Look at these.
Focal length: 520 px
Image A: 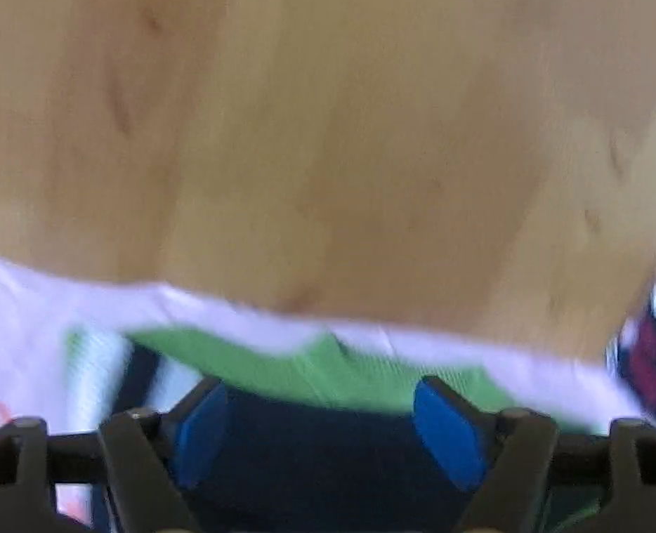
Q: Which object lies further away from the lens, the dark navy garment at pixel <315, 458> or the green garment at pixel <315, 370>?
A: the green garment
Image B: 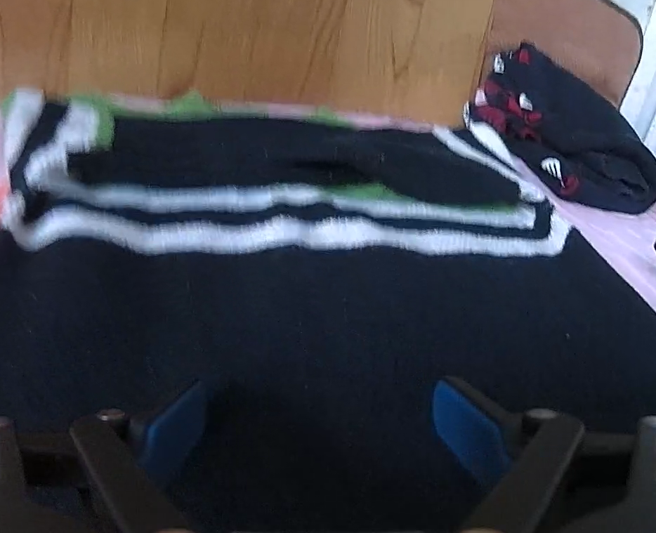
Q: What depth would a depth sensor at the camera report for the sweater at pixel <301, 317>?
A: ~23.6 cm
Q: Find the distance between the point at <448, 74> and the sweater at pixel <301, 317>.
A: ~45.0 cm
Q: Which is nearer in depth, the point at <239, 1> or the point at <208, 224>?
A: the point at <208, 224>
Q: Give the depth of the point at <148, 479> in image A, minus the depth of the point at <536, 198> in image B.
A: -31.3 cm
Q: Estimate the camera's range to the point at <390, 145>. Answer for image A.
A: ~36.1 cm
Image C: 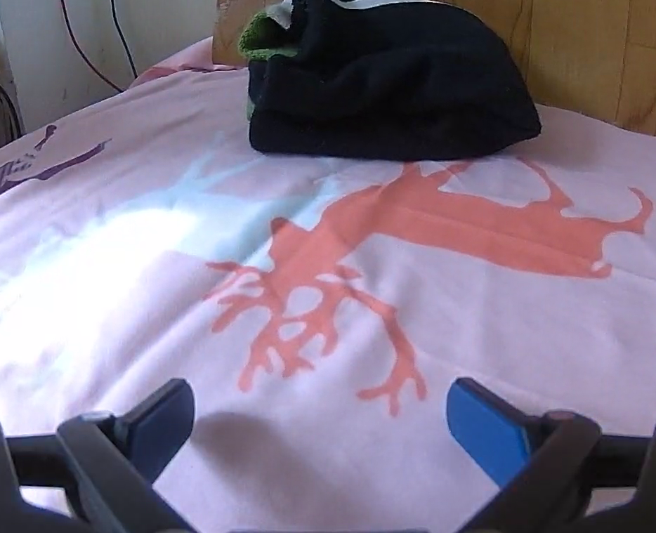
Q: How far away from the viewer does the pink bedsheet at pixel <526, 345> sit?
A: ~20.3 cm
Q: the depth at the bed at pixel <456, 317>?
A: ~21.8 cm
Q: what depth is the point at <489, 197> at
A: ~29.5 cm
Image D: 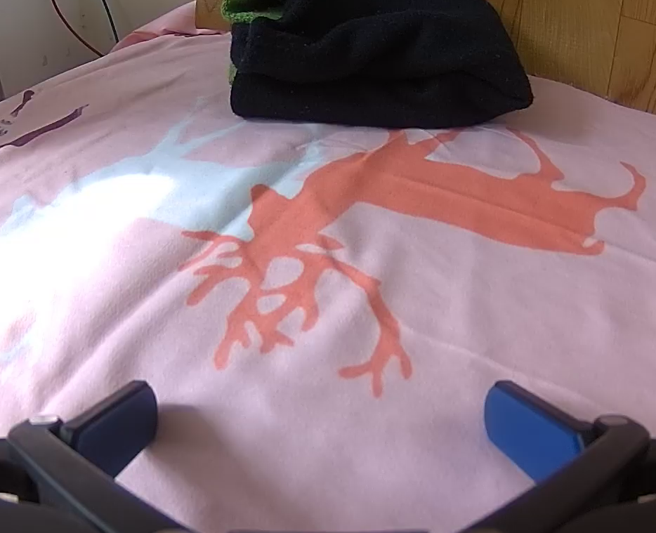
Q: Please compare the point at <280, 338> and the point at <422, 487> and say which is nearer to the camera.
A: the point at <422, 487>
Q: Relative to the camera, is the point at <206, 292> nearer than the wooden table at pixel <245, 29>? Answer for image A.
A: no
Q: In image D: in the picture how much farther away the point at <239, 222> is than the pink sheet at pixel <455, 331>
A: ~4.7 cm
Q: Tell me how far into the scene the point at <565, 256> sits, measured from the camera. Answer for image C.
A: ~24.9 cm
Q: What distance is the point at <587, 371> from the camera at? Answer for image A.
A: ~48.9 cm
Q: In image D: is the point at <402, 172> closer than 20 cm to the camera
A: no
